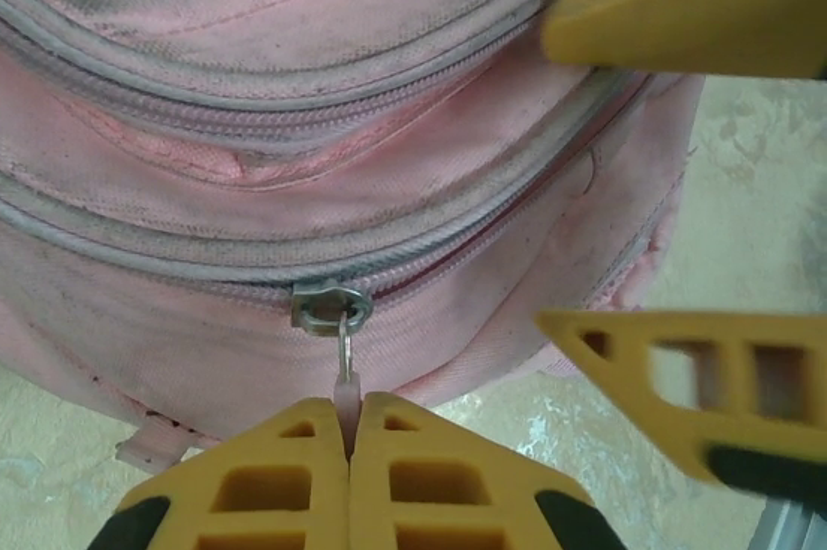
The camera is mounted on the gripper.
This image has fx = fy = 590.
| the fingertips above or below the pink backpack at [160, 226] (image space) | below |
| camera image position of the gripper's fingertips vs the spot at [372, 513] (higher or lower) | higher |
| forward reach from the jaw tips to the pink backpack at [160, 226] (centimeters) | 2 |
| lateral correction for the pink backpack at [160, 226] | left |
